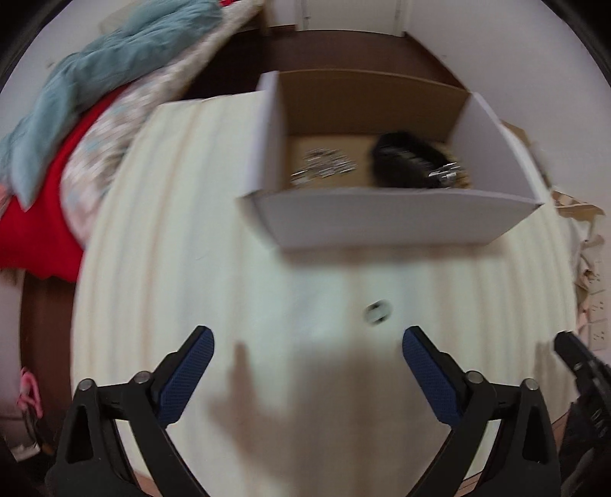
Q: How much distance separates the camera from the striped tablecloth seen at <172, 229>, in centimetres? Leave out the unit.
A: 17.8
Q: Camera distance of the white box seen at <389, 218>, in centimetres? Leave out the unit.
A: 12.1
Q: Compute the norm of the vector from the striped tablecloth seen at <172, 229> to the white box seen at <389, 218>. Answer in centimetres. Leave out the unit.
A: 17.2
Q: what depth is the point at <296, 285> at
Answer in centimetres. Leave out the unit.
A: 15.7
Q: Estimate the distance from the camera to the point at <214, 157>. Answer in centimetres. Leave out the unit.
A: 20.1
